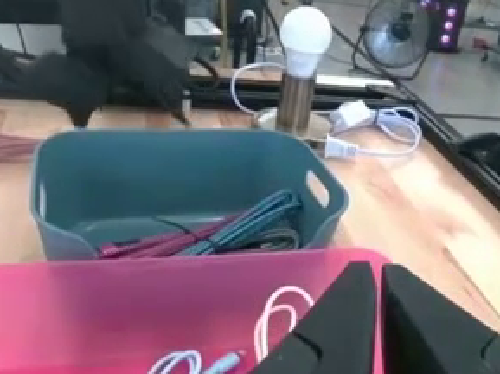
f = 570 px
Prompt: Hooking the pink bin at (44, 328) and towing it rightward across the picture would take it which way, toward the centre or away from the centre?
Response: toward the centre

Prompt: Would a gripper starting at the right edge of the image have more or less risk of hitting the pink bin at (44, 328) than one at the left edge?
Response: less

